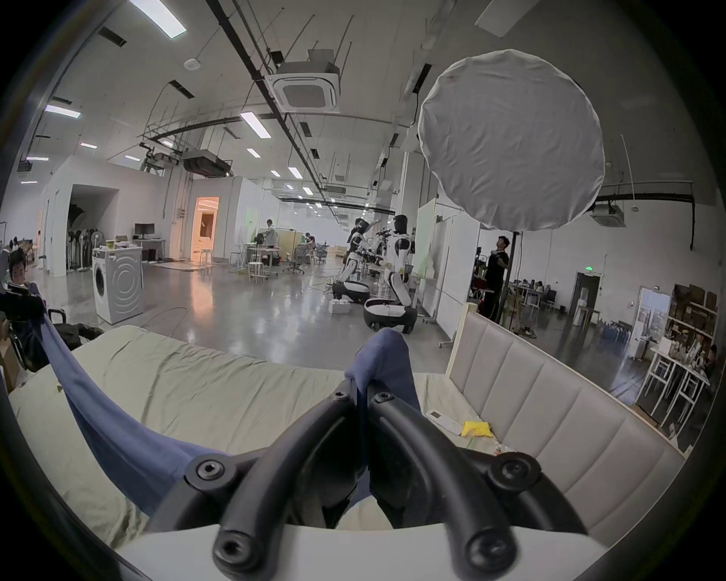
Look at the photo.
| the white remote at column 444, row 422 z-depth | 0.66 m. |
| the spot at pixel column 365, row 120 z-depth | 4.81 m. |
| range to the spot at pixel column 432, row 326 | 3.31 m. |
